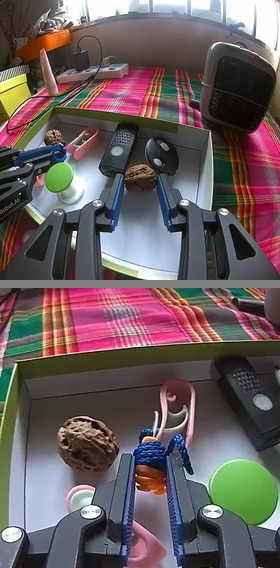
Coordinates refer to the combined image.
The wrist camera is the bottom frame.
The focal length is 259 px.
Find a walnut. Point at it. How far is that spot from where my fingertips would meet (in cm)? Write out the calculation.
Where the fingertips would meet: pixel (148, 463), depth ≈ 13.1 cm
Walnut: pixel (88, 442), depth ≈ 11.8 cm
Ahead = object depth - fingertip depth = 11.8 - 13.1 = -1.3 cm
Right of the fingertips ≈ -2.8 cm
Down from the fingertips ≈ -1.3 cm
Total distance = sqrt(ahead^2 + right^2 + down^2) = sqrt((-1.3)^2 + (-2.8)^2 + (-1.3)^2) = 3.3 cm
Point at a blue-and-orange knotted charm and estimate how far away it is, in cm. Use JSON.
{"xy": [151, 461], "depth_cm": 11.7}
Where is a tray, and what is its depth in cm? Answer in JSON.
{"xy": [15, 429], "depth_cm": 12.8}
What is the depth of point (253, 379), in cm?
16.2
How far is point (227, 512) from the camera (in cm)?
7.7
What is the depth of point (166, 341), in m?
0.224
